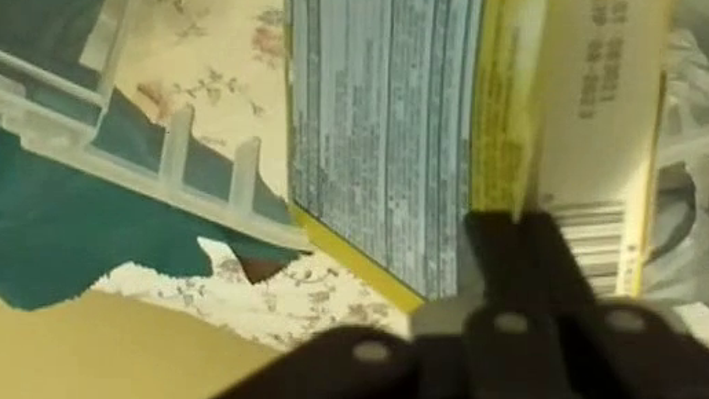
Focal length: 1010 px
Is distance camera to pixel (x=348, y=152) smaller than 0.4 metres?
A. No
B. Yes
B
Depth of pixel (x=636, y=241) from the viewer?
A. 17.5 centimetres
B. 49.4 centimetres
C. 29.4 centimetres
A
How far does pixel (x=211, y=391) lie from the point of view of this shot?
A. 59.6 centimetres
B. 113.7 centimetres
B
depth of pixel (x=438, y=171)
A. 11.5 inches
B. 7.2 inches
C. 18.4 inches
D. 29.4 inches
B
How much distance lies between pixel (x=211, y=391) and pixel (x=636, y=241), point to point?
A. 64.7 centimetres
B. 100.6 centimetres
B
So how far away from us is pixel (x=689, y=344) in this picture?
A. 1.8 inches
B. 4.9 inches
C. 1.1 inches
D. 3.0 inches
B
